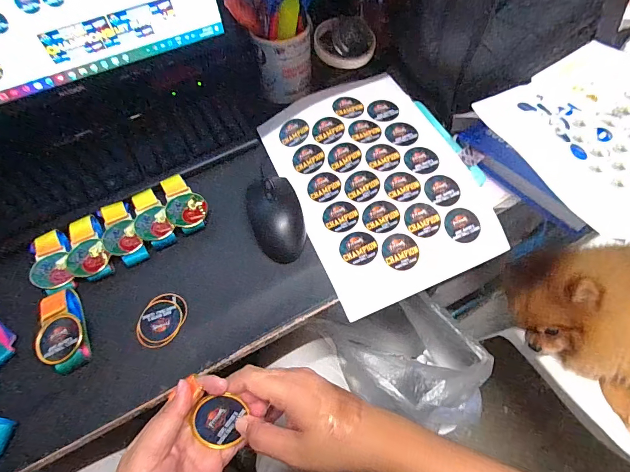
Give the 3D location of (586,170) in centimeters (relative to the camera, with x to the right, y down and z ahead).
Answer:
(30.4, -7.4, 41.5)

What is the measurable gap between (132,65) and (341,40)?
0.929 feet

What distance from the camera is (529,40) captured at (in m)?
0.462

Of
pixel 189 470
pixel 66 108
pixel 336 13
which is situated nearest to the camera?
pixel 189 470

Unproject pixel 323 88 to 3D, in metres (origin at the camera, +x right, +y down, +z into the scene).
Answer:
(0.012, -0.209, 0.511)

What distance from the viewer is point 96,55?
42.5 cm

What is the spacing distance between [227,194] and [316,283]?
6.33 inches

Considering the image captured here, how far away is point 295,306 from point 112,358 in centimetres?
19.5

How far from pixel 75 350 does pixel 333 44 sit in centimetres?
49.4

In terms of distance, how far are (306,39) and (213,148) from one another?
194 millimetres

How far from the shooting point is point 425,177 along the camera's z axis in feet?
1.428

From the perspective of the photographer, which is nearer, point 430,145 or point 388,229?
point 388,229

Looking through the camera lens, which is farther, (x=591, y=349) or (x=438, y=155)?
(x=591, y=349)

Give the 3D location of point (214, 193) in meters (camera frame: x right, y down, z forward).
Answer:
(-0.126, -0.054, 0.443)

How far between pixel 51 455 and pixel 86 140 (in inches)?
14.44

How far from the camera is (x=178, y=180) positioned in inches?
17.46

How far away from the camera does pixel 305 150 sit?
46.8 centimetres

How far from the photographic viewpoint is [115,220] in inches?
16.58

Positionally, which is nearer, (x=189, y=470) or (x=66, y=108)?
(x=189, y=470)

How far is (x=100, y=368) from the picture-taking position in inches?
14.16

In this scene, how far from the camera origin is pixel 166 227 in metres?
0.414

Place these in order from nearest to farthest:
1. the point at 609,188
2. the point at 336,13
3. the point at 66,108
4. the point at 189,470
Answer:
the point at 189,470, the point at 609,188, the point at 66,108, the point at 336,13

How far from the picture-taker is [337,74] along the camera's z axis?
512 mm
